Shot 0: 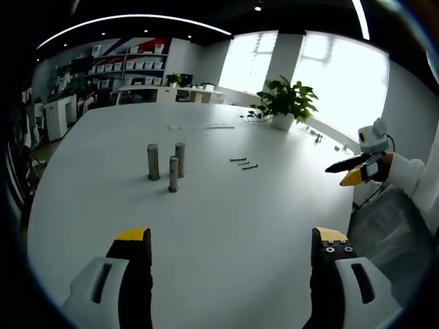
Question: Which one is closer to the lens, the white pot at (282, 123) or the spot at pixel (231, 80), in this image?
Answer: the white pot at (282, 123)

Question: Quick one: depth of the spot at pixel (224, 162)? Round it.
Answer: ~36 centimetres

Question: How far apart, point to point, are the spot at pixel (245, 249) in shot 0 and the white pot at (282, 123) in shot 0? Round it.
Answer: ~85 centimetres

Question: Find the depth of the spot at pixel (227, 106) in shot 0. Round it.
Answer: ~121 centimetres

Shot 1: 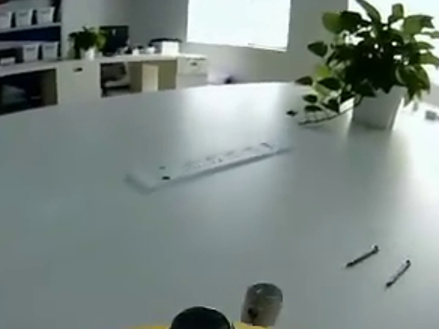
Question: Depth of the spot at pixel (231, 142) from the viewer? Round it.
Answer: ~57 centimetres

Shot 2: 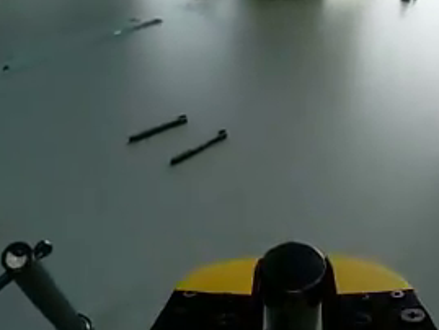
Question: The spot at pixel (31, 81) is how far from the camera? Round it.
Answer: ~34 centimetres

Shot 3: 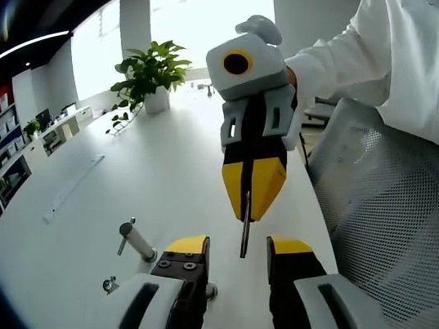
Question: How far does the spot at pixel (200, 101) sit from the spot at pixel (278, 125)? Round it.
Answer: ~81 centimetres

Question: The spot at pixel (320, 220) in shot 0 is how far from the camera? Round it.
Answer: ~25 centimetres

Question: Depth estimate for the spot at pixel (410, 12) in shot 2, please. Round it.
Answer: ~66 centimetres

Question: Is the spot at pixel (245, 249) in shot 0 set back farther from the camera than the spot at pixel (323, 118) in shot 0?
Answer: no

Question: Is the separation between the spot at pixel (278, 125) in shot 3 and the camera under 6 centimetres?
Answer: no

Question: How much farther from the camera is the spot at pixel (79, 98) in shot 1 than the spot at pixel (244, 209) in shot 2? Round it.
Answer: 238 centimetres

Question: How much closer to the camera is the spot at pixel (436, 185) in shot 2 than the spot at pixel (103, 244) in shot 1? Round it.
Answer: 6 centimetres

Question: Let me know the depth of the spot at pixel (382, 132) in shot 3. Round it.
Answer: ~17 centimetres

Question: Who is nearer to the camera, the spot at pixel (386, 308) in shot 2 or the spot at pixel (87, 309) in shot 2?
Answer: the spot at pixel (386, 308) in shot 2

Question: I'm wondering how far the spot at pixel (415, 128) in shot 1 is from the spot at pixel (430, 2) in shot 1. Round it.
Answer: ~174 centimetres

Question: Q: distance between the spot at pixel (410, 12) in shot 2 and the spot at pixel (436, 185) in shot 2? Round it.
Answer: ~64 centimetres

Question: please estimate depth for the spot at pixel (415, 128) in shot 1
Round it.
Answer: ~91 centimetres

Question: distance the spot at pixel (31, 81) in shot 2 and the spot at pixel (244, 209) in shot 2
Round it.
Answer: ~29 centimetres

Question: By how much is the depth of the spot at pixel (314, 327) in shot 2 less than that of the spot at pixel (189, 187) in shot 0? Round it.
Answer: 14 centimetres

